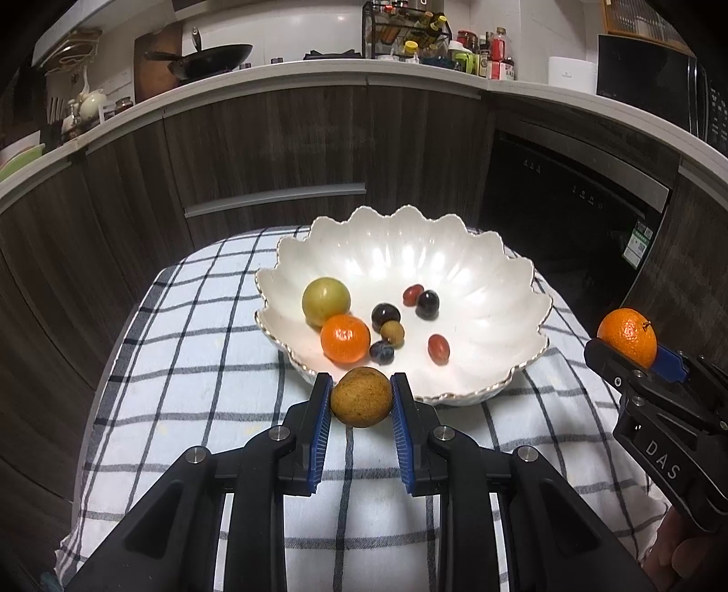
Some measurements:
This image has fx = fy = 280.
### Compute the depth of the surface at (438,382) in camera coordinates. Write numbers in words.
twenty-three centimetres

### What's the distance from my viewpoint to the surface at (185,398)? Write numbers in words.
twenty-two centimetres

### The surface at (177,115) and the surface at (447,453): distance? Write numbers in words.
ninety-one centimetres

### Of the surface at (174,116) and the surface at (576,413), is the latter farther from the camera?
no

